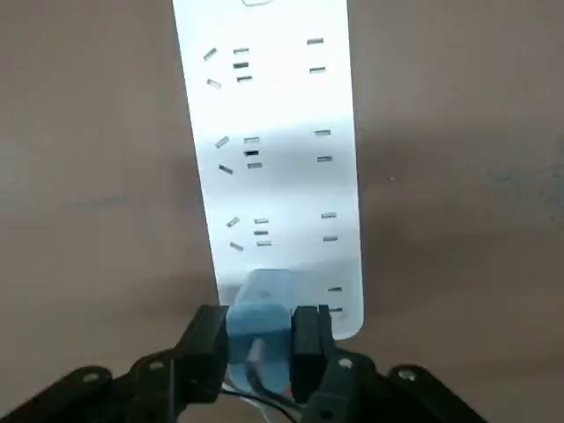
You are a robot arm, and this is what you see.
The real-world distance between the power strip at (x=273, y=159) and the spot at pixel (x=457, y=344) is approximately 16.5 centimeters.
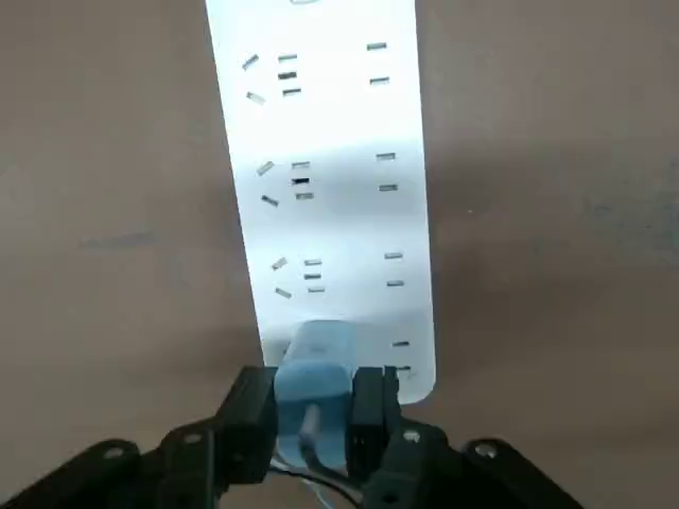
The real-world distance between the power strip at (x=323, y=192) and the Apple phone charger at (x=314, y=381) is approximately 7.8 centimeters.
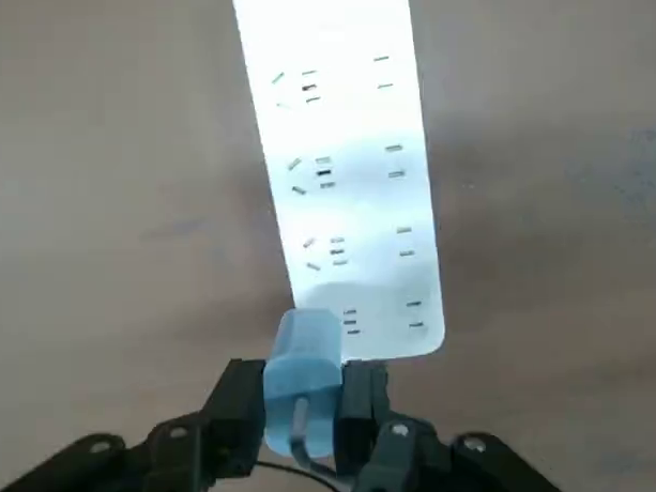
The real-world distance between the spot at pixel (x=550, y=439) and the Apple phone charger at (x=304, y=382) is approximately 21.8 centimeters.
